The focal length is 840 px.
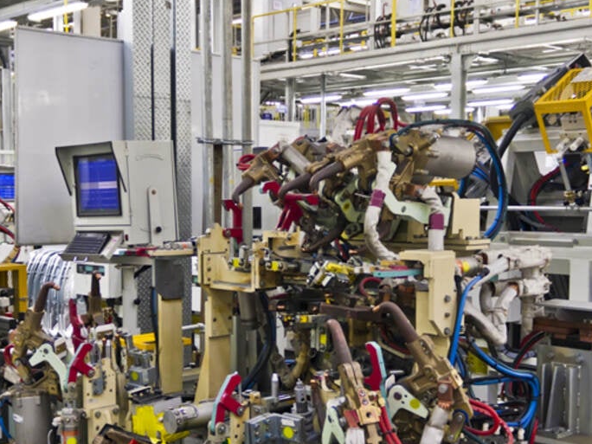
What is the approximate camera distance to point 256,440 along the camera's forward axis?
2.61 meters

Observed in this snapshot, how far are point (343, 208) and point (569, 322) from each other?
3.39 ft

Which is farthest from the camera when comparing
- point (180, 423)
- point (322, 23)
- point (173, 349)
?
point (322, 23)

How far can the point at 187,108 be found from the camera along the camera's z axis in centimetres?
536

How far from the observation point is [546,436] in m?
3.35

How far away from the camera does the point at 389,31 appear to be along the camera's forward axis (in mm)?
12261

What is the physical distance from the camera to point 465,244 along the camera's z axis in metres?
3.25

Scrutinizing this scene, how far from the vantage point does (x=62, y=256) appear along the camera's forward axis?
4378mm

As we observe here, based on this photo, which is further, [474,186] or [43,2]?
[43,2]

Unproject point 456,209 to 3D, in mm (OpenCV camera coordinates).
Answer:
(609, -48, 3263)

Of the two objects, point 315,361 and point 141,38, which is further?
point 141,38

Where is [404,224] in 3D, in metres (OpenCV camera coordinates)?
(0.43, 0.01, 3.37)

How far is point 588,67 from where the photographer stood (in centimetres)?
540

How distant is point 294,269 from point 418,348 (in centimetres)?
81

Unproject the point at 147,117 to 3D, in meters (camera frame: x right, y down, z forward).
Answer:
(-0.92, -0.65, 5.24)

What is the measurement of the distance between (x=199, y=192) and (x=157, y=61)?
85 centimetres

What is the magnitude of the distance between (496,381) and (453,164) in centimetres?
85

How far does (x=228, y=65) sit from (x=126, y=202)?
0.87 m

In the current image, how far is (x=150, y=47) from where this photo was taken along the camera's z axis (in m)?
5.21

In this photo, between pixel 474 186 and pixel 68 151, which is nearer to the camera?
pixel 68 151

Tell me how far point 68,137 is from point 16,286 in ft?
5.19

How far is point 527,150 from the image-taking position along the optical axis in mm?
5626

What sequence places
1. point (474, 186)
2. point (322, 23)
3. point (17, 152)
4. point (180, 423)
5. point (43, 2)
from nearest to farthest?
point (180, 423) < point (17, 152) < point (474, 186) < point (43, 2) < point (322, 23)
